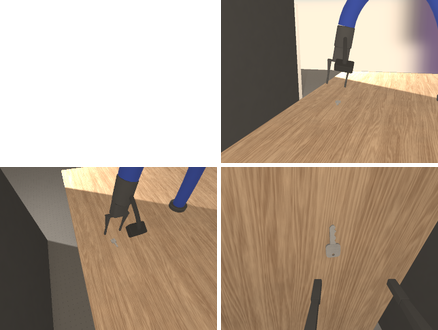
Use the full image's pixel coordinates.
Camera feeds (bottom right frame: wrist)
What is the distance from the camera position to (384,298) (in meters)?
0.24

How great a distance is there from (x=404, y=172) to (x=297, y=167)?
123mm

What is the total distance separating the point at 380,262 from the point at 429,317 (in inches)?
20.79

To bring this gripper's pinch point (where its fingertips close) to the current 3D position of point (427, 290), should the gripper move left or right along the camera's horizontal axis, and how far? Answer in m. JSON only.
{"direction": "right", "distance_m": 0.413}

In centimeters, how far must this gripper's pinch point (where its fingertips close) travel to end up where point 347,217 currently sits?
8.1

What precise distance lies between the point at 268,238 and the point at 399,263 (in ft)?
0.70

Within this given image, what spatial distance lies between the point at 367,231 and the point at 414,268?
1.853 feet

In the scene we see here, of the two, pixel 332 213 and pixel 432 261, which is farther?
pixel 432 261

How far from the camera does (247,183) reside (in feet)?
0.37

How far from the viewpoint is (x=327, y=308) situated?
0.23 meters

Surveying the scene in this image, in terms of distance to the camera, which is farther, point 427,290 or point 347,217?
point 427,290

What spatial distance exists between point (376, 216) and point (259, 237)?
154 mm

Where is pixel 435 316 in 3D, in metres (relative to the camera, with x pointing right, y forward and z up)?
(0.438, 0.466, -0.280)

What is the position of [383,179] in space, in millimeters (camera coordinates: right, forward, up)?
(63, 131, 81)

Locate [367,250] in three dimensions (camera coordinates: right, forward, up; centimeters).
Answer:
(6.0, 17.6, -0.4)

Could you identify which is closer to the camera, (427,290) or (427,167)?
(427,167)

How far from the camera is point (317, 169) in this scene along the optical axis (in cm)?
11.6

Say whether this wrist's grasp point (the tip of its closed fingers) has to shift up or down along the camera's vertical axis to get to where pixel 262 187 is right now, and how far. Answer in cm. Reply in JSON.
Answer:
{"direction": "up", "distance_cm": 9.4}

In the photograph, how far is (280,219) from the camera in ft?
0.43

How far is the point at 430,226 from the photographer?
0.17 m

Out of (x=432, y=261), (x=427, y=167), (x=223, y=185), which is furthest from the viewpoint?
(x=432, y=261)

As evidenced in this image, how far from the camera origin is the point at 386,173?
12.9 centimetres

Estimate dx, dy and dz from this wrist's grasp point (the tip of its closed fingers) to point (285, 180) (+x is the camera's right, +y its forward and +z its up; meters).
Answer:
(-0.069, 0.009, 0.101)

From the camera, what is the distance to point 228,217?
12.2cm

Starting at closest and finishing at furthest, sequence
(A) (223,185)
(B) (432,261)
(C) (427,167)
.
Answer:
(A) (223,185), (C) (427,167), (B) (432,261)

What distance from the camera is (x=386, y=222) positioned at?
0.16m

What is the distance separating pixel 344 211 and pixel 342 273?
0.10 meters
